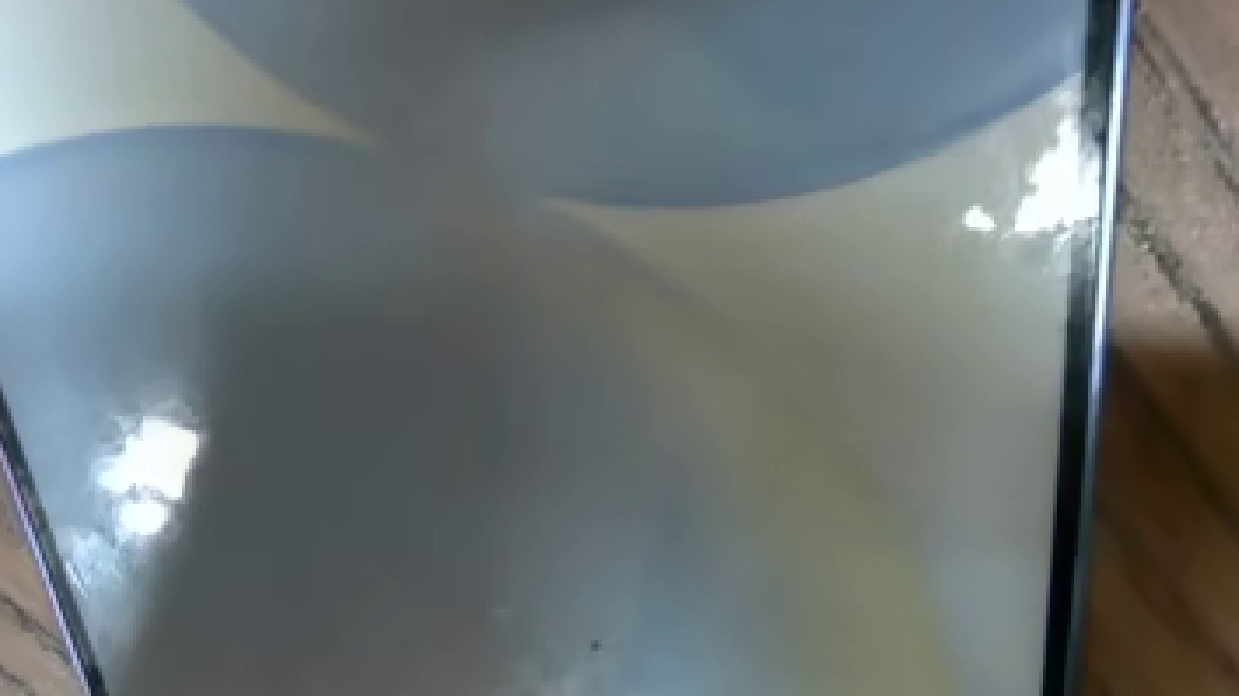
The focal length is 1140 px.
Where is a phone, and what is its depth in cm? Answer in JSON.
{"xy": [519, 218], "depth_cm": 7.1}
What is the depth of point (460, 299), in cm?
7.3
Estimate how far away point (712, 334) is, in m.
0.07
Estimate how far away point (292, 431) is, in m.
0.08
